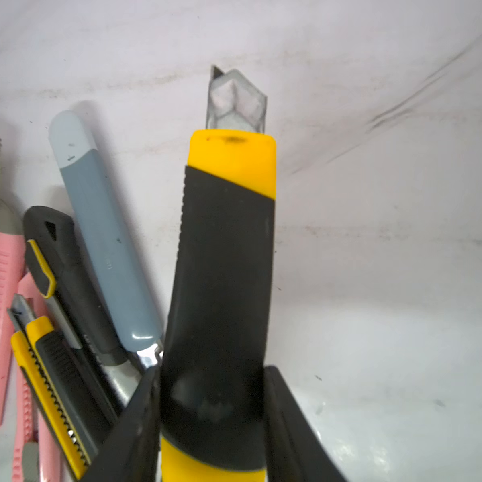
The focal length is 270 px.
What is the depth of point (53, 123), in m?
0.17
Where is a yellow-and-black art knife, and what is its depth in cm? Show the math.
Location: (226, 250)
Edges: (175, 273), (271, 277)
Size in the image = √((271 - 175)² + (277 - 273)²) = 96 px
True size ≈ 3.2 cm
Depth = focal length · true size / size in the image = 270 · 3.2 / 96 = 9.0 cm
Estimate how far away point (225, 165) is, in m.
0.09
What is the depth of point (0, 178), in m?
0.20
